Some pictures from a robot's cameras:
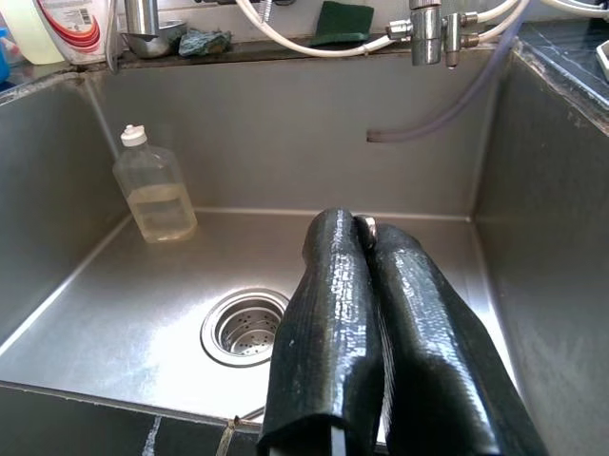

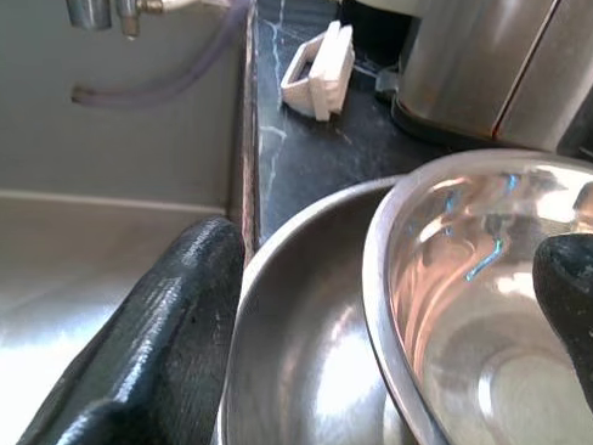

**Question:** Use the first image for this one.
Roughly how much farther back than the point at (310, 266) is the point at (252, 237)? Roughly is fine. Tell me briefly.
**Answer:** By about 471mm.

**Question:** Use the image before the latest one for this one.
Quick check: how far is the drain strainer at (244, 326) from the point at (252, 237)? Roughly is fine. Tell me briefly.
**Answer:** ~146mm

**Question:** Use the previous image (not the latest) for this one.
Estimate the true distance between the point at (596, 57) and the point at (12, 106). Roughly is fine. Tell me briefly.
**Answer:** Around 561mm.

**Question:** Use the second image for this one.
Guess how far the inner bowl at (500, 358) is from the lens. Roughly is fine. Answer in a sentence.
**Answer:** I'd say 156mm.

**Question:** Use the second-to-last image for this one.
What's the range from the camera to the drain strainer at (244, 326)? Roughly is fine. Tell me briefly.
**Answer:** Somewhere near 436mm.

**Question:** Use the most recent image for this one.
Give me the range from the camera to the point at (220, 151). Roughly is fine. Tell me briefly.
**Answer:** About 484mm from the camera.

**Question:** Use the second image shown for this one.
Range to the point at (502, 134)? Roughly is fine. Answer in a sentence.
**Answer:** I'd estimate 265mm.

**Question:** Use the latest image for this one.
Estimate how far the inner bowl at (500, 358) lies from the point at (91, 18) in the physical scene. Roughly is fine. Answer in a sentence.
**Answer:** It's about 274mm.

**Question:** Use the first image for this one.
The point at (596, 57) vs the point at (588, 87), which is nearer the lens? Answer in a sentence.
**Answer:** The point at (588, 87) is nearer.

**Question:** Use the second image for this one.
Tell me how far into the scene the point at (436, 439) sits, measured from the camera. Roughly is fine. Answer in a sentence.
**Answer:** It's about 90mm away.

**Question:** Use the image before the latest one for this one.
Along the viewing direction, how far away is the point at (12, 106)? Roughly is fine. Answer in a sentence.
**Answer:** I'd say 414mm.

